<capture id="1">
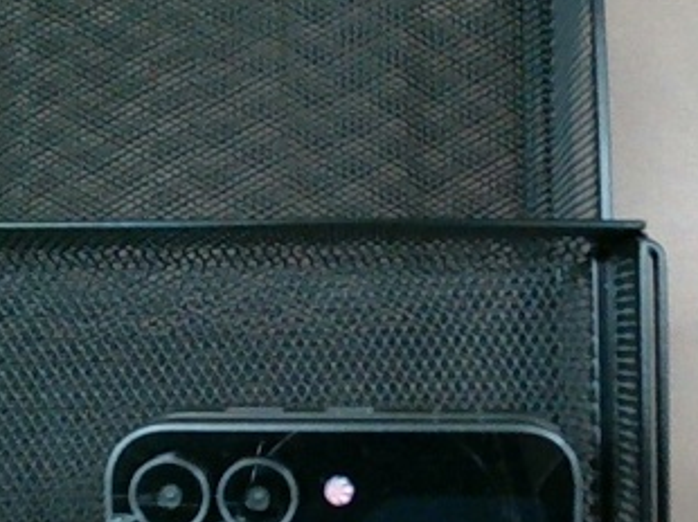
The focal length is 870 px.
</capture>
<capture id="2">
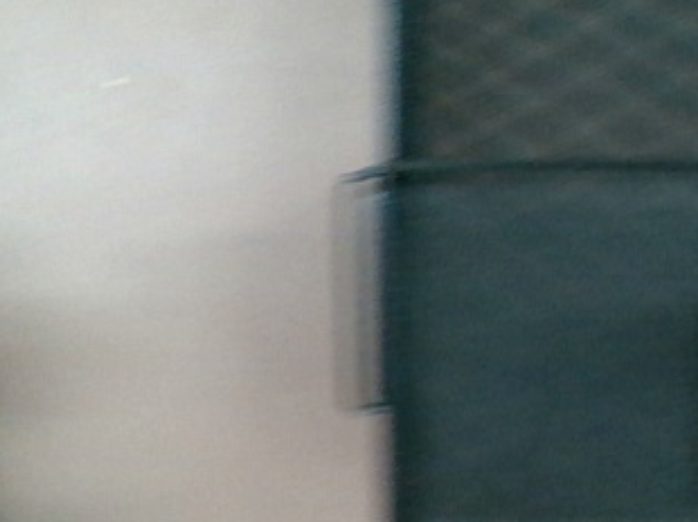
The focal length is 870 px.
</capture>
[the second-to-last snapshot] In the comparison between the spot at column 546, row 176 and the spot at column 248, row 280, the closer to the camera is the spot at column 248, row 280.
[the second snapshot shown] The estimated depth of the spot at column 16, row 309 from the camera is 485 mm.
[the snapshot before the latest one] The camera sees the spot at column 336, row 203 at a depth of 352 mm.
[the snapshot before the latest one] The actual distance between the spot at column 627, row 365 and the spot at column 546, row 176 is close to 110 mm.
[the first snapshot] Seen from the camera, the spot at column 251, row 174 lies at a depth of 354 mm.
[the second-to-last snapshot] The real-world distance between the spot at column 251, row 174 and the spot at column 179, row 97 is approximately 41 mm.
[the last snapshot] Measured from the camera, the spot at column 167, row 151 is 465 mm away.
